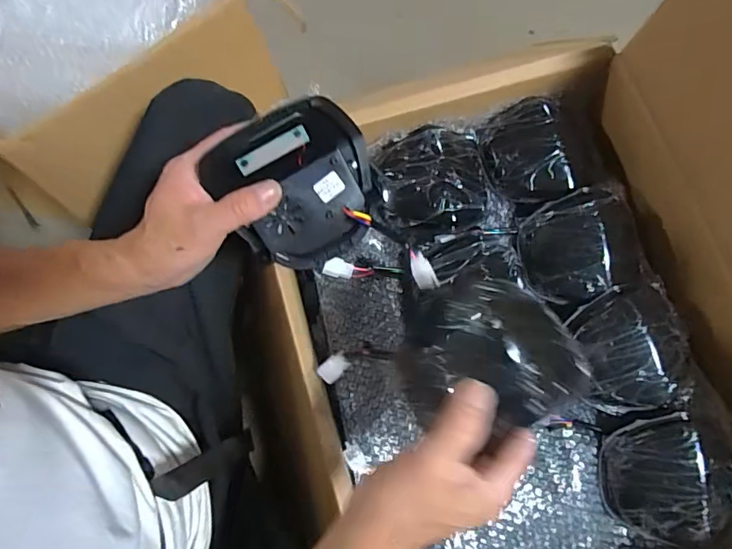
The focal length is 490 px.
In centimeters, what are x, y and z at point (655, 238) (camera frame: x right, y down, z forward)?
(33.6, -4.2, 56.7)

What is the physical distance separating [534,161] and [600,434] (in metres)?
0.296

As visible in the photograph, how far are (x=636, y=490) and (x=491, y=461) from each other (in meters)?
0.242

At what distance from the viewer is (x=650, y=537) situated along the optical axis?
0.478 m

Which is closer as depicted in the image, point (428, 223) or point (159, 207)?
point (159, 207)

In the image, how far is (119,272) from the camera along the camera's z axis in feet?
1.189

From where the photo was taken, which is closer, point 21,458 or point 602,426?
point 21,458

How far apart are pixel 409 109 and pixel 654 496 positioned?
0.452 meters

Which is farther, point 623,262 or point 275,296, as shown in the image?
point 623,262

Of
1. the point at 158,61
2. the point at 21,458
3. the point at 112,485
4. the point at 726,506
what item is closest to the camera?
the point at 21,458

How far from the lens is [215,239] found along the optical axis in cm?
35.3

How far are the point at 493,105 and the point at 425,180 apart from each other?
5.12 inches

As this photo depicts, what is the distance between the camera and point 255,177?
0.361 meters

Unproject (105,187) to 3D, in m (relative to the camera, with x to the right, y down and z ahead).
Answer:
(-0.320, -0.107, 0.600)

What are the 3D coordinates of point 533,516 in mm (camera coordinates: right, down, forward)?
(160, 232, 468)

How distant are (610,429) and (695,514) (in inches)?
3.76

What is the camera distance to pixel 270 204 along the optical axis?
0.359m

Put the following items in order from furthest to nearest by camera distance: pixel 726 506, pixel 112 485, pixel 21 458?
pixel 726 506 > pixel 112 485 > pixel 21 458

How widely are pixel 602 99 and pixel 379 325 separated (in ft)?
1.229

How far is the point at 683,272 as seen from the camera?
550 millimetres

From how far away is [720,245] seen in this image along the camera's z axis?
1.656 ft

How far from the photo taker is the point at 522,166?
55.0cm

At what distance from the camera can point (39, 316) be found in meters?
0.390
